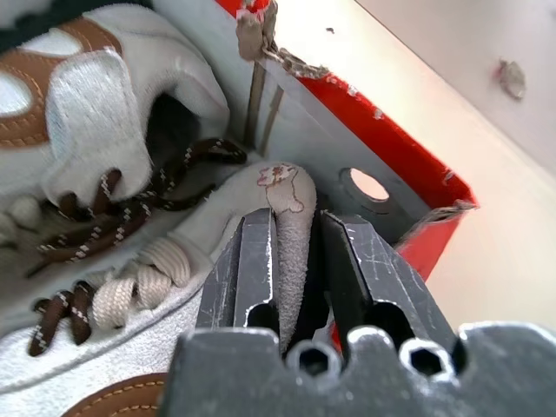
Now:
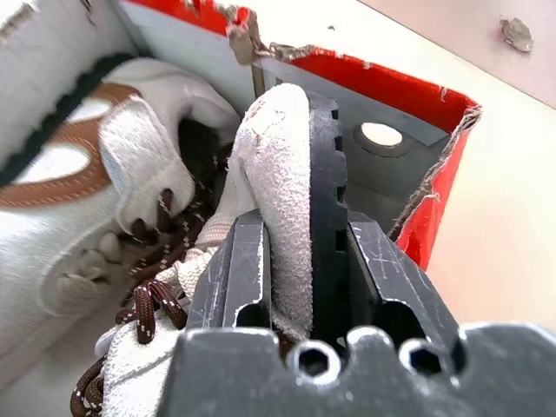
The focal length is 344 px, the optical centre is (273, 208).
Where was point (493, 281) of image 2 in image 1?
hidden
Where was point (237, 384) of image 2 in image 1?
on the gripper
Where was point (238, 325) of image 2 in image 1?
on the gripper
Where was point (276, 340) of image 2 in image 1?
on the gripper
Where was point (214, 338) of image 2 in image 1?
on the gripper
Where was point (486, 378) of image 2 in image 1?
on the gripper
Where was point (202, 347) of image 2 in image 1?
on the gripper
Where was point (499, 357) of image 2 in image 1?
on the gripper
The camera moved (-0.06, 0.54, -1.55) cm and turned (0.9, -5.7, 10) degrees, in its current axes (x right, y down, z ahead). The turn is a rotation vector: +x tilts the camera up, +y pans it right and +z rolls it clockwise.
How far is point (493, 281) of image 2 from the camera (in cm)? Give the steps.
In image 1: hidden, so can't triangulate
Estimated depth ≈ 14.8 cm
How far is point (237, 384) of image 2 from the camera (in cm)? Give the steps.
In image 1: it moves with the camera, so can't triangulate
Estimated depth ≈ 4.7 cm
